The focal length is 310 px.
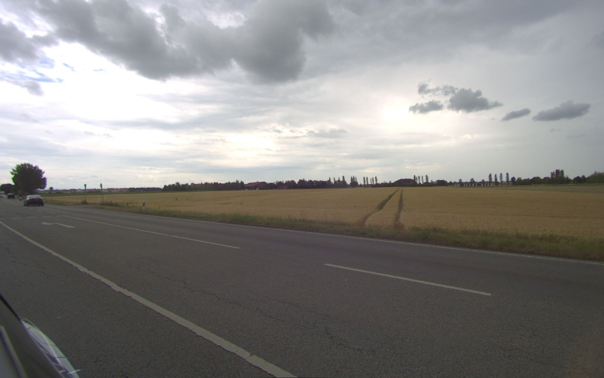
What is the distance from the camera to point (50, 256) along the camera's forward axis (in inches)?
295

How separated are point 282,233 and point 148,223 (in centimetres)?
869

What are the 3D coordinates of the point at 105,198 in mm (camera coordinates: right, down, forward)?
(-23850, 1256, 38973)

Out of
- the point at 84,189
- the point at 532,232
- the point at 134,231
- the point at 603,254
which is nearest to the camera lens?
the point at 603,254

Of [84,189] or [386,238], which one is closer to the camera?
[386,238]

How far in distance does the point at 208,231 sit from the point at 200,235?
1333 mm

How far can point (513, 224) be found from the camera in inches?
509

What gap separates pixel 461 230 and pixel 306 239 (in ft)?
21.1

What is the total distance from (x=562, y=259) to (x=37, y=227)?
20.3m

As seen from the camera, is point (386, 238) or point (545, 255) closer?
point (545, 255)

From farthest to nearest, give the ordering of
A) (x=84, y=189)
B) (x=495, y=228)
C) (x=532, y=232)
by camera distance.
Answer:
(x=84, y=189) > (x=495, y=228) > (x=532, y=232)

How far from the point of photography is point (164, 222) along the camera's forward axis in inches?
679

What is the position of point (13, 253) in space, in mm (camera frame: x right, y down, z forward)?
(-7218, 1622, 7969)

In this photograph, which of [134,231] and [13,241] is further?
[134,231]

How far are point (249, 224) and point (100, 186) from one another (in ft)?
106

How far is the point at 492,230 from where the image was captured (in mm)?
11508

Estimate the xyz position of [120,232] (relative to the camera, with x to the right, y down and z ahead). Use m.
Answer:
(-7.11, 1.74, 12.58)

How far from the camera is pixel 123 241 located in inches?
391

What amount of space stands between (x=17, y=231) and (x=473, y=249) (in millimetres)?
17352

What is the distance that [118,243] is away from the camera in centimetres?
972

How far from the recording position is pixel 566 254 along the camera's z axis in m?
7.28

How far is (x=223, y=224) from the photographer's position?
52.6ft

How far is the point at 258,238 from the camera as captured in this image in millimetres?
10504
